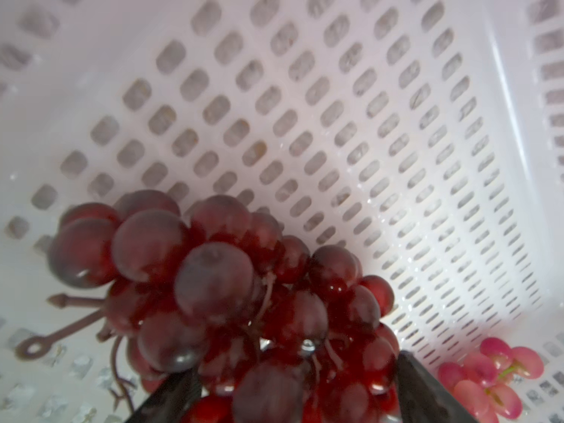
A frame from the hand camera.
[request] how much to move the arm left or right and up or down so it lines up with the white basket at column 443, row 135
Reply in plain English.
[reply] Shift 6 cm right and 7 cm up.
[request] Moving forward 3 cm along where it's aimed, does the hand stay short of the white basket?
[reply] Yes.
